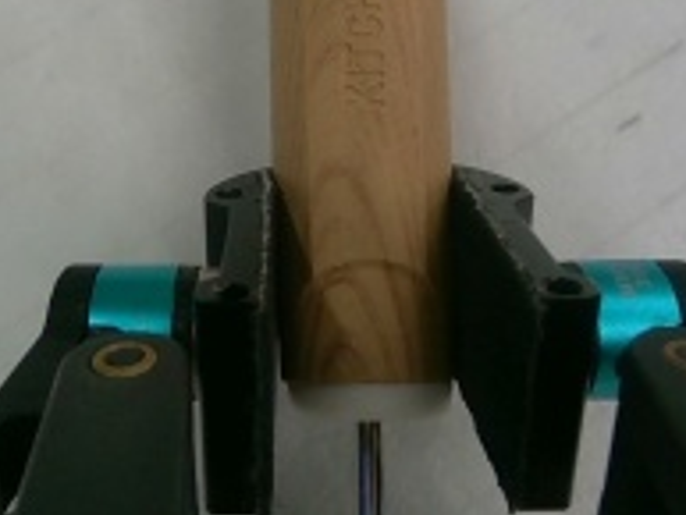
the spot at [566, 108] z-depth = 13 cm.
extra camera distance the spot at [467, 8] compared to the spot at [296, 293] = 4 cm.
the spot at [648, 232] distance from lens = 12 cm.
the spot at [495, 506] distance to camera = 11 cm.
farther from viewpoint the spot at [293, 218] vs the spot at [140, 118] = The spot at [140, 118].
